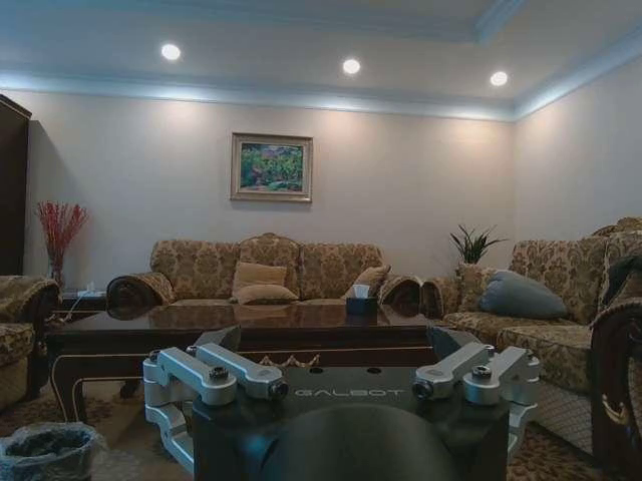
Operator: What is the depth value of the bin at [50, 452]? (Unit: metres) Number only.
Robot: 1.136
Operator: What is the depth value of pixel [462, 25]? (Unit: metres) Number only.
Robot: 3.142
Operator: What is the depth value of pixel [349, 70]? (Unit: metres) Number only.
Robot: 3.655
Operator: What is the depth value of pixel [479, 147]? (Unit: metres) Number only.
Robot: 4.265
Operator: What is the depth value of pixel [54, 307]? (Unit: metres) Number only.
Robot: 2.346
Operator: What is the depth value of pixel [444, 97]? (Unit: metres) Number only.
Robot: 4.183
